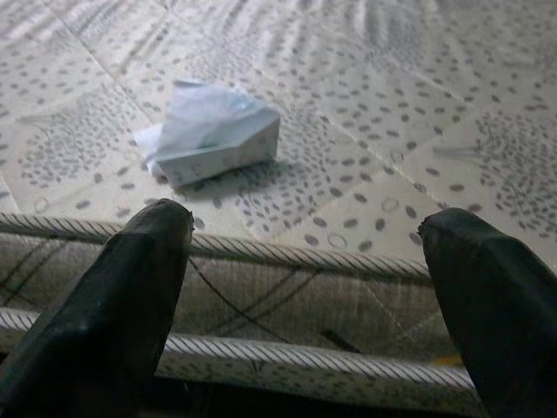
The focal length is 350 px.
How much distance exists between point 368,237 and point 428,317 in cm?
5.5

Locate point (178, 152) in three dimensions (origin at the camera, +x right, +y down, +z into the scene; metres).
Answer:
(-0.060, -0.032, 0.214)

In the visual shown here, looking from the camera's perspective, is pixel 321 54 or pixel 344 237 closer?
pixel 344 237

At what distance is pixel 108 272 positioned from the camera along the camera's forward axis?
0.210ft

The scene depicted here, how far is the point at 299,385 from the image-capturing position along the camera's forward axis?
25.3 centimetres

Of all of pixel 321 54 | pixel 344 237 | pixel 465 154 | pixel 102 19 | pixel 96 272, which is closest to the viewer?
pixel 96 272

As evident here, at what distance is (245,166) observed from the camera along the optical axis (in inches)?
9.27

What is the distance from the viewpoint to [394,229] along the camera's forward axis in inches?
7.99

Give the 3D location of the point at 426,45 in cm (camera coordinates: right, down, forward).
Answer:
(14.2, -15.3, 33.6)

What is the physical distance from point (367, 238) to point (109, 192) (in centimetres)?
16.3

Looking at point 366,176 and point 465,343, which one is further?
point 366,176

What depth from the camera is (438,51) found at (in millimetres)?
329

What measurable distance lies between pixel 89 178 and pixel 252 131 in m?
0.116

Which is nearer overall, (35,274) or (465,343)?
(465,343)

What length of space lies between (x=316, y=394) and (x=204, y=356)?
0.096m

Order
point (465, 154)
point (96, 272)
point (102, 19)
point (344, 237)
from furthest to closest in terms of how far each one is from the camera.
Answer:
point (102, 19) → point (465, 154) → point (344, 237) → point (96, 272)

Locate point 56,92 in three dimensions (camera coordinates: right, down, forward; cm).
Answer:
(-18.7, -9.4, 29.6)

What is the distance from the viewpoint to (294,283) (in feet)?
0.638

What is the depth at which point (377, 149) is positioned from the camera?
244 mm

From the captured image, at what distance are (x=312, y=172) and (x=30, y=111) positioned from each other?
9.12 inches

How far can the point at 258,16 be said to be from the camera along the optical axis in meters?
0.377

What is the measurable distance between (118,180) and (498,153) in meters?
0.258

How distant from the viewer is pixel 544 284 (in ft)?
0.204
